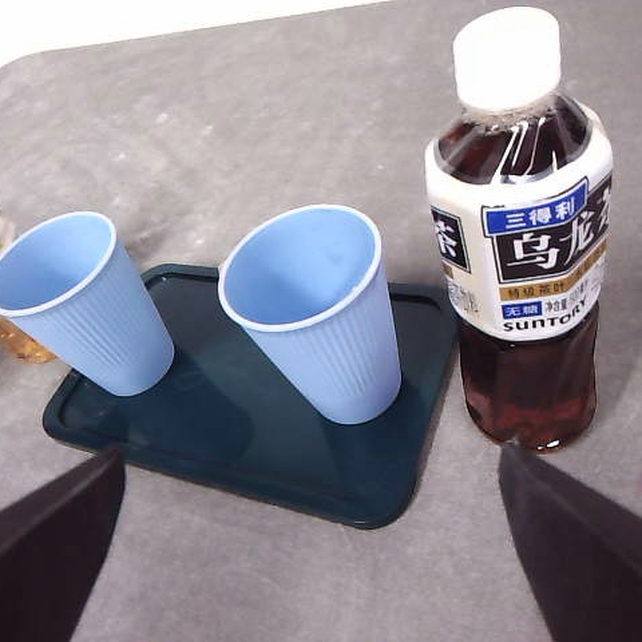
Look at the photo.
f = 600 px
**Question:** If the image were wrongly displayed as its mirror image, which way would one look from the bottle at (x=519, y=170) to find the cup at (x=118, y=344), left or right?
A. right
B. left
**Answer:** A.

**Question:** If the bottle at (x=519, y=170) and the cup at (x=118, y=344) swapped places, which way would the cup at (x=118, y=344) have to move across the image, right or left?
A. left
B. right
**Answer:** B.

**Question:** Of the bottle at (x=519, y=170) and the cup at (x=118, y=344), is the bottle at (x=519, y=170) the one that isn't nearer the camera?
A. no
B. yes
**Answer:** A.

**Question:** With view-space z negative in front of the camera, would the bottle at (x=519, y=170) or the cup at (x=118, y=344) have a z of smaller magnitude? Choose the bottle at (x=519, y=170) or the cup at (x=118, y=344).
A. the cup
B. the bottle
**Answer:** B.

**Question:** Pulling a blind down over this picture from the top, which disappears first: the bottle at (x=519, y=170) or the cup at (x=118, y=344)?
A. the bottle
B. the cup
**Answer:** A.

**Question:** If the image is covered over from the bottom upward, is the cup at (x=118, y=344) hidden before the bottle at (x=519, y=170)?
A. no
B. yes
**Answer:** B.

